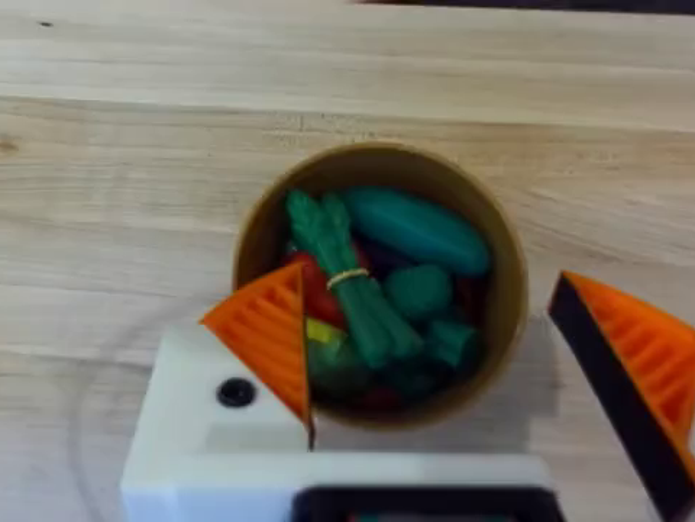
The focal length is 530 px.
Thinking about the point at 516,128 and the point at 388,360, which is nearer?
the point at 388,360

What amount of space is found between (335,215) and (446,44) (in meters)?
0.183

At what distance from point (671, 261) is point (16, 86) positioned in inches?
18.43

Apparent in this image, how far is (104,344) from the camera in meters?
0.337

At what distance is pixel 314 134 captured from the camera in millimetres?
369

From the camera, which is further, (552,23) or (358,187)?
(552,23)

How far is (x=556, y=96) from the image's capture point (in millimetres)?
376

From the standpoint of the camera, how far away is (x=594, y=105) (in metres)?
0.375

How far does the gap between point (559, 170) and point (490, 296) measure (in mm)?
131

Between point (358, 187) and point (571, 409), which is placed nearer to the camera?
point (358, 187)

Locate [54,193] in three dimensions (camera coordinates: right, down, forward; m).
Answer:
(-0.206, -0.047, 0.356)

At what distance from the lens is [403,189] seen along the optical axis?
29.5 cm

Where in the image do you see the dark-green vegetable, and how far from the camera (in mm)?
(345,283), 259 mm

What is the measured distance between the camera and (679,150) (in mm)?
370

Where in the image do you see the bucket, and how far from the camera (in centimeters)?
[503,313], 26.7 centimeters

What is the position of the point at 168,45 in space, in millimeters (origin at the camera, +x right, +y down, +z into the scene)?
(-132, -158, 380)

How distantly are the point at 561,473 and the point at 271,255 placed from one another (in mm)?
219

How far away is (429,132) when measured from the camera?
37.0cm

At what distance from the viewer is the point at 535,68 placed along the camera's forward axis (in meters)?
0.380
